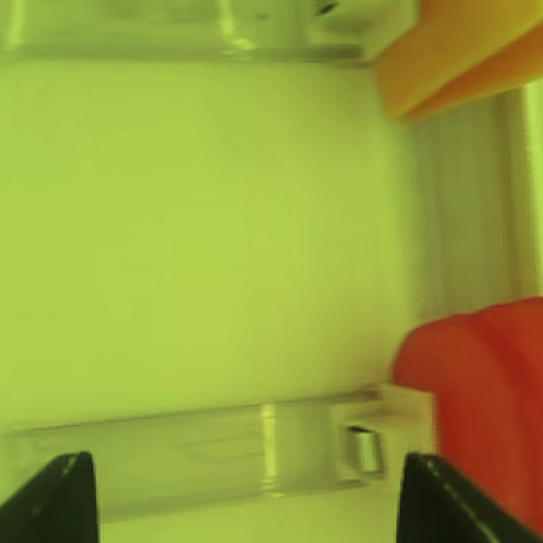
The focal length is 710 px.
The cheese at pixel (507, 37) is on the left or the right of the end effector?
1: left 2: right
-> 2: right
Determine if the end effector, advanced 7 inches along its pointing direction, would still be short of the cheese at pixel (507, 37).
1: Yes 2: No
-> 2: No
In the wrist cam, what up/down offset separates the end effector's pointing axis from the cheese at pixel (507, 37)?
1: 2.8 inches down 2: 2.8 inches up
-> 2: 2.8 inches up
